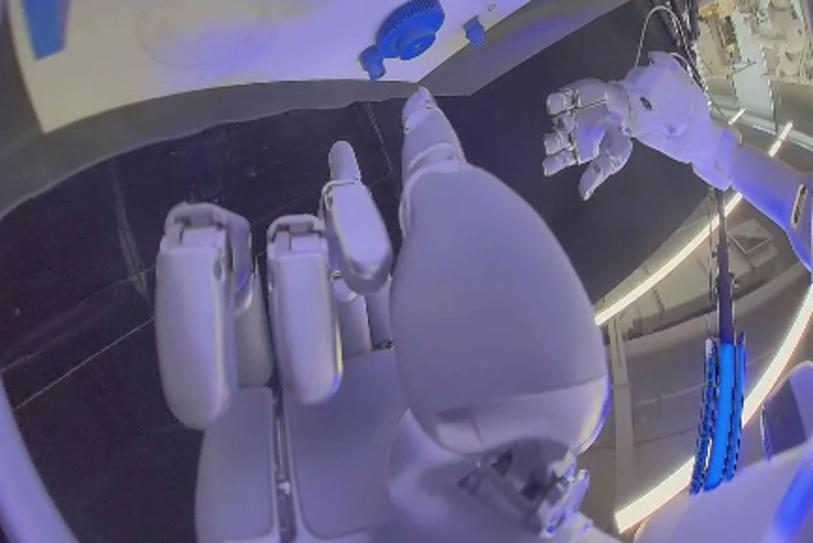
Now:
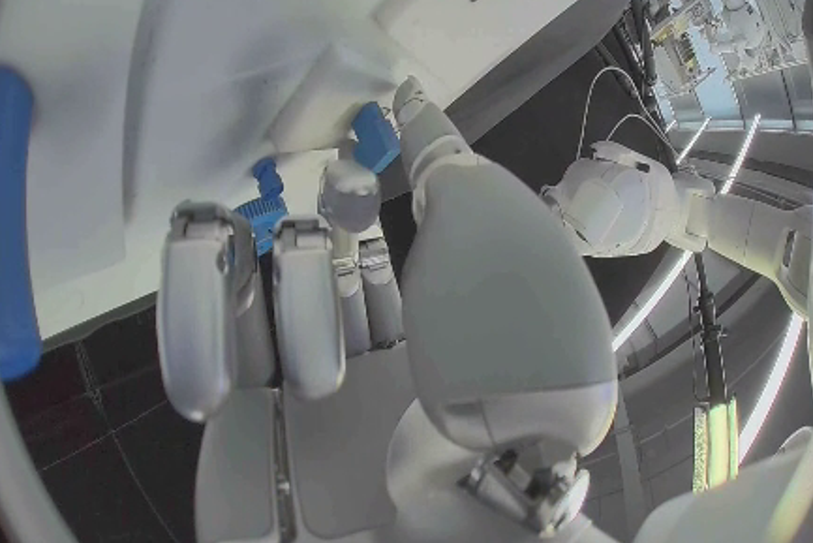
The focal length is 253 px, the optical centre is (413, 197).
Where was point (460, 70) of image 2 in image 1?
out of view
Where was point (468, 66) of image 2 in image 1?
out of view
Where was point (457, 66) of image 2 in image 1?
out of view
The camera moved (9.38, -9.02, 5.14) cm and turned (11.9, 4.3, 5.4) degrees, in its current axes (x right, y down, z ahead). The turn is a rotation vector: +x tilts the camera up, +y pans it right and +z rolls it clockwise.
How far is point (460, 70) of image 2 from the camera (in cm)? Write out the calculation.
Match in image 1: out of view, so can't triangulate
Estimated depth ≈ 16.3 cm
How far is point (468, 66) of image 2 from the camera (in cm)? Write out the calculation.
Match in image 1: out of view, so can't triangulate
Estimated depth ≈ 16.4 cm
